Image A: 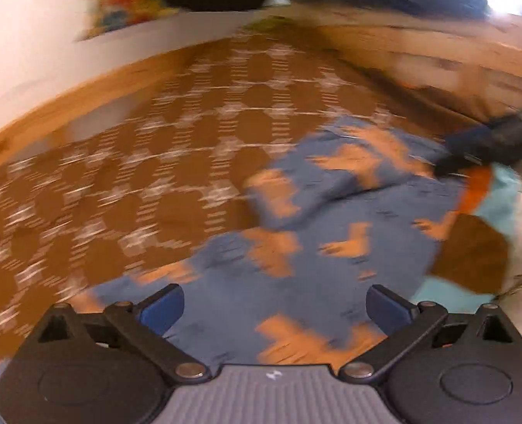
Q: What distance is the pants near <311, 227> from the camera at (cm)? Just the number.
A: 25.5
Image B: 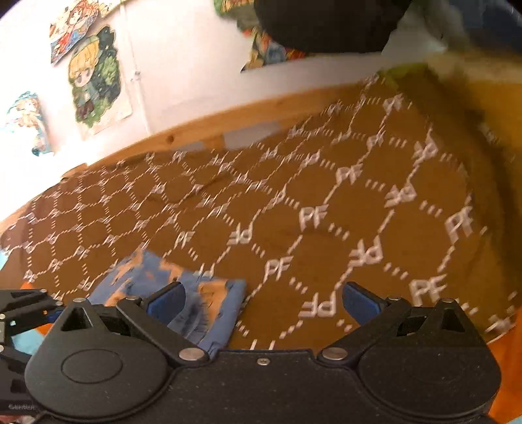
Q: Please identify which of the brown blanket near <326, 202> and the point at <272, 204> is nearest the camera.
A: brown blanket near <326, 202>
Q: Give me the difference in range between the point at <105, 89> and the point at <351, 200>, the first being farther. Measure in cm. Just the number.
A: 30.2
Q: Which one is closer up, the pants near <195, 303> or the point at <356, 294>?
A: point at <356, 294>
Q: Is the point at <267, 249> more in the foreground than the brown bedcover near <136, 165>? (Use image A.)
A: yes
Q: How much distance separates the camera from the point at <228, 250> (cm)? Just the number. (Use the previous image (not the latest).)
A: 24.0
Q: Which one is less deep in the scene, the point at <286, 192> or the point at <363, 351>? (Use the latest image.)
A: point at <363, 351>
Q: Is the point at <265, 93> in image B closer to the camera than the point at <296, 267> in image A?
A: no
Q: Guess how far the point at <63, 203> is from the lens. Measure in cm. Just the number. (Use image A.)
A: 32.2
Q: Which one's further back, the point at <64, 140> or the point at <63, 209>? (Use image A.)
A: point at <64, 140>
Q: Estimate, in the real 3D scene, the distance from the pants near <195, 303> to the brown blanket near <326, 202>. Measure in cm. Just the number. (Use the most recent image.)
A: 18.4
